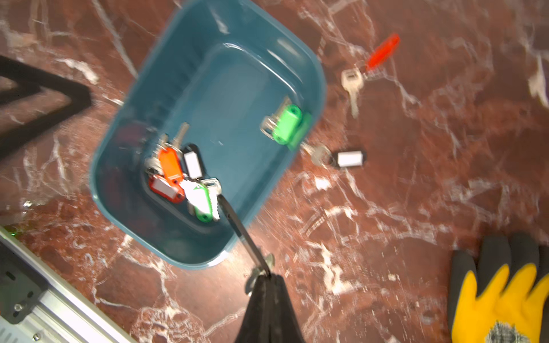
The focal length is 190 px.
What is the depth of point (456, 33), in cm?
24.1
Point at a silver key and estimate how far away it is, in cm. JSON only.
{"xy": [351, 75], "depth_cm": 24.6}
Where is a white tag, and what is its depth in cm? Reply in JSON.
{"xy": [191, 157], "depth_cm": 25.1}
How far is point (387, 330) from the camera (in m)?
0.273
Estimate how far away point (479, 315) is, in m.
0.243
